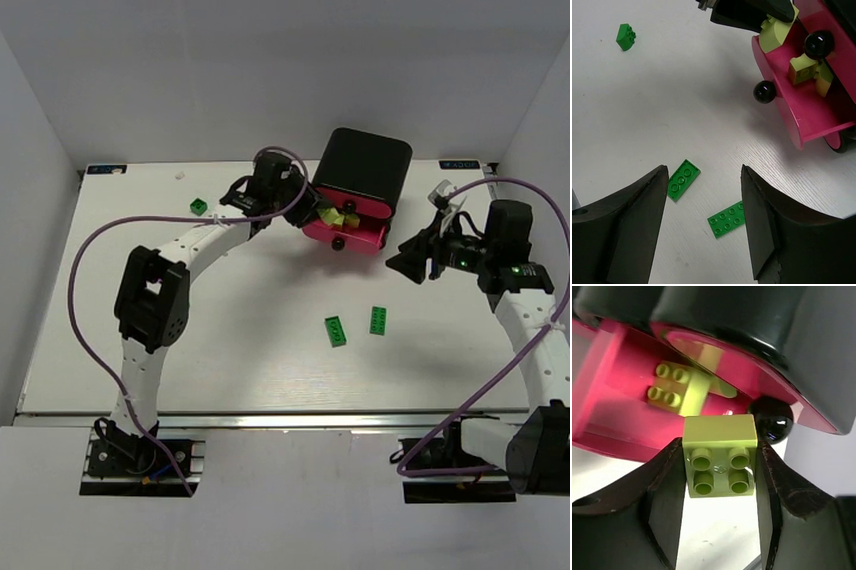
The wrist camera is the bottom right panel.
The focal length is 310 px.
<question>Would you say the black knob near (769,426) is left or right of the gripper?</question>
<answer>Right.</answer>
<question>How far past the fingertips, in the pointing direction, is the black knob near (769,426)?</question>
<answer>2.5cm.</answer>
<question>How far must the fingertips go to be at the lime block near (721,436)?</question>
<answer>1.6cm.</answer>
